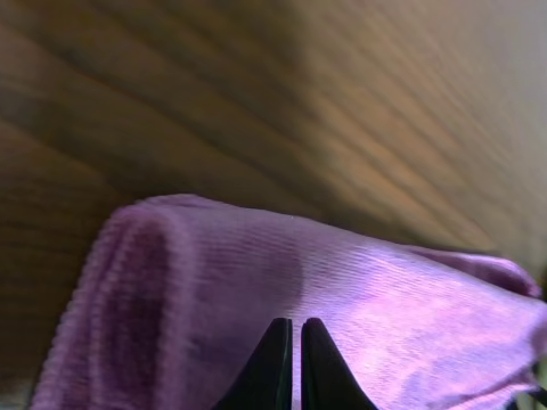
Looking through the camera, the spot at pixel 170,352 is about 4.0 in away.
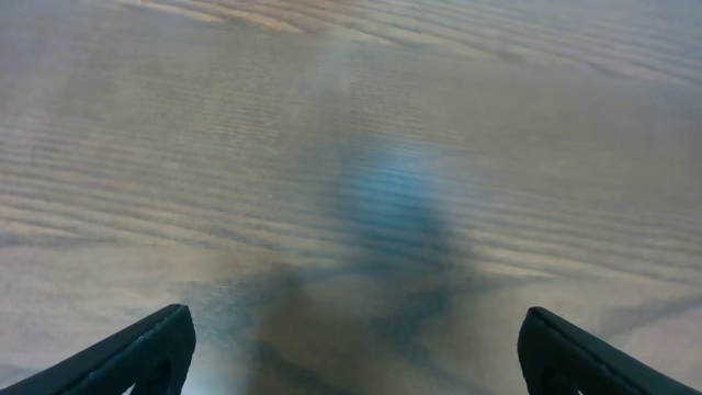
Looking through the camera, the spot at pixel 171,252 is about 7.4 in away.
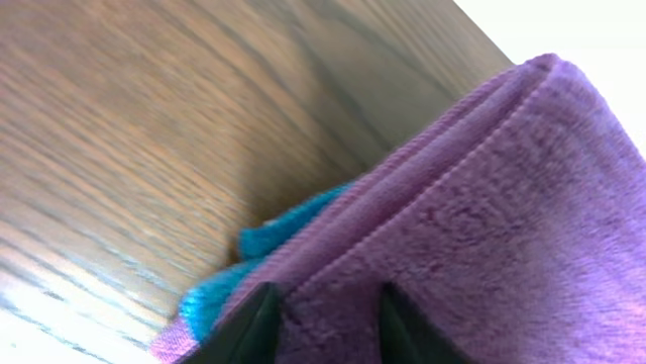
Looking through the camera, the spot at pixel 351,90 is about 7.8 in away.
